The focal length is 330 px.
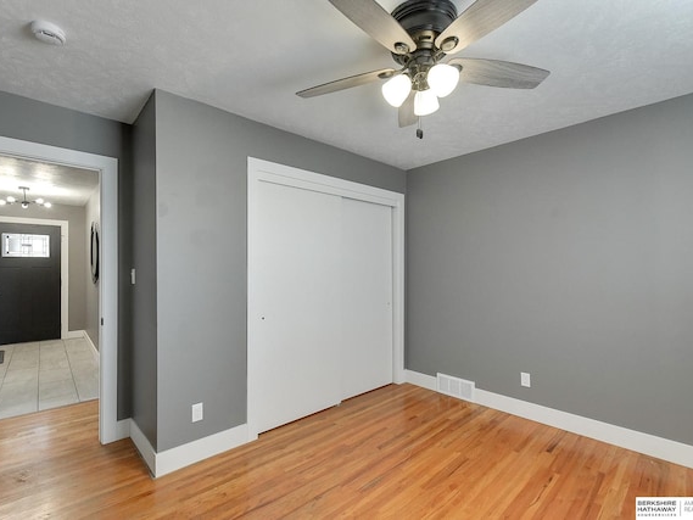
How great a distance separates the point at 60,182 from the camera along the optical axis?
4204 mm

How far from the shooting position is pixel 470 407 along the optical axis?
3.22m

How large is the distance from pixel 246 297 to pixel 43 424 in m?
2.11

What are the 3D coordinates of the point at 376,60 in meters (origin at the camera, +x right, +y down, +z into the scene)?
(0.16, -1.09, 1.84)

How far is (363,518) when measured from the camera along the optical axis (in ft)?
5.87

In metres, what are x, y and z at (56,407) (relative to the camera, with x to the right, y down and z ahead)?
(-2.75, 1.40, 3.06)

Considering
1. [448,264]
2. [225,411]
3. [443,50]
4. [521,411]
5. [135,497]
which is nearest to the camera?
[443,50]

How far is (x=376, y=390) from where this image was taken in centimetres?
366

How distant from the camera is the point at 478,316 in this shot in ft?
10.9

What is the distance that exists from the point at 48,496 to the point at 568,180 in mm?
4192

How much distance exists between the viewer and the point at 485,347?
3273 mm

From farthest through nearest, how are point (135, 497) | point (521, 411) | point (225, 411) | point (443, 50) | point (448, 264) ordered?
1. point (448, 264)
2. point (521, 411)
3. point (225, 411)
4. point (135, 497)
5. point (443, 50)

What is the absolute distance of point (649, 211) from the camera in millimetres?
2474

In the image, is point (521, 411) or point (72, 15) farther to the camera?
point (521, 411)

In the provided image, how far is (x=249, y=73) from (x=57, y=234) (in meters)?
6.10

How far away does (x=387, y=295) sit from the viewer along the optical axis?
3860mm

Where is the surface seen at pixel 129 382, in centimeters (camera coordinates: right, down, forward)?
(-172, 97, 257)

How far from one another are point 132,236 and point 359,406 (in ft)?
8.22

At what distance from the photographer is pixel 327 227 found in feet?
10.3

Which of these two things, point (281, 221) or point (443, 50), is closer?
point (443, 50)

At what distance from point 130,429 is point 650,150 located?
4.38 metres

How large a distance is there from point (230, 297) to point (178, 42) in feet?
5.21

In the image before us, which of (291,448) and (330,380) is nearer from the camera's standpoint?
(291,448)
